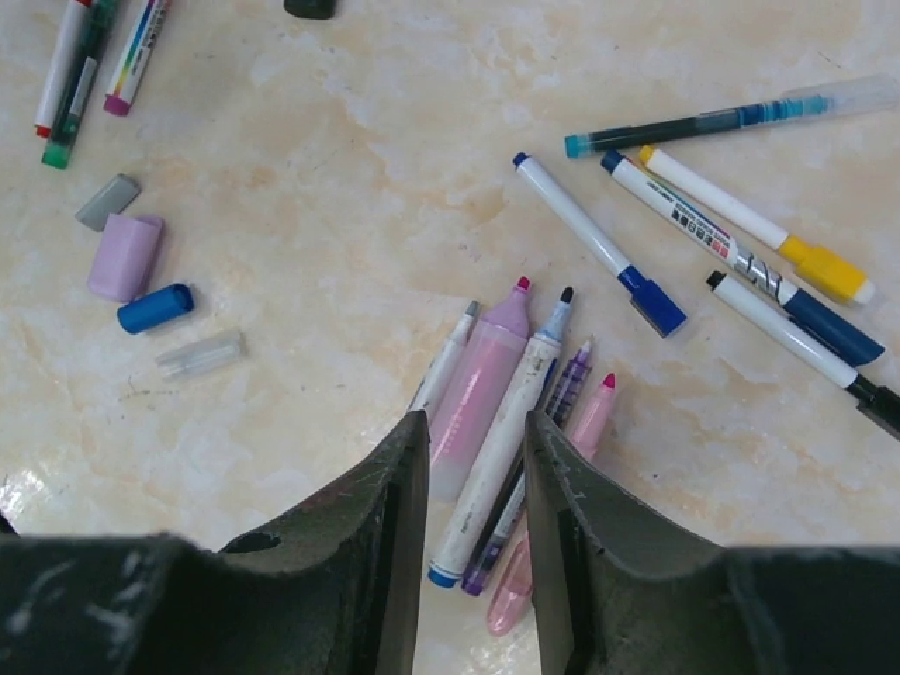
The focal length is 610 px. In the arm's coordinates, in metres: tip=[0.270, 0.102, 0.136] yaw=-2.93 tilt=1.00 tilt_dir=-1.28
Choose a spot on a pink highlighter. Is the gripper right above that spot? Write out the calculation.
Pink highlighter: pixel (474, 393)
Going straight down, the gripper lands at: (510, 422)
Gap right in the picture: about -0.016 m
Gap up in the picture: about 0.013 m
Picture right, in the arm's axes = (cos(yaw), sin(yaw)) = (cos(-2.93), sin(-2.93)) = (-0.978, -0.210)
Picture up, in the arm's axes = (-sin(yaw), cos(yaw)) = (0.210, -0.978)
Move = gap right * picture right + gap up * picture up = -0.016 * (-0.978, -0.210) + 0.013 * (0.210, -0.978) = (0.018, -0.009) m
Target = tip + move = (0.270, 0.102) + (0.018, -0.009) = (0.288, 0.093) m
Distance to move = sqrt(0.018^2 + (-0.009)^2) = 0.02012 m
Lined up (within 0.02 m)? 0.02012 >= 0.02, so no
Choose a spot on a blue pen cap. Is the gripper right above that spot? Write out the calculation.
Blue pen cap: pixel (168, 303)
Going straight down, the gripper lands at: (510, 422)
Gap right in the picture: about -0.160 m
Gap up in the picture: about 0.054 m
Picture right, in the arm's axes = (cos(yaw), sin(yaw)) = (cos(-2.93), sin(-2.93)) = (-0.978, -0.210)
Picture up, in the arm's axes = (-sin(yaw), cos(yaw)) = (0.210, -0.978)
Move = gap right * picture right + gap up * picture up = -0.160 * (-0.978, -0.210) + 0.054 * (0.210, -0.978) = (0.168, -0.019) m
Target = tip + move = (0.270, 0.102) + (0.168, -0.019) = (0.438, 0.083) m
Distance to move = sqrt(0.168^2 + (-0.019)^2) = 0.169 m
Lined up (within 0.02 m)? 0.169 >= 0.02, so no
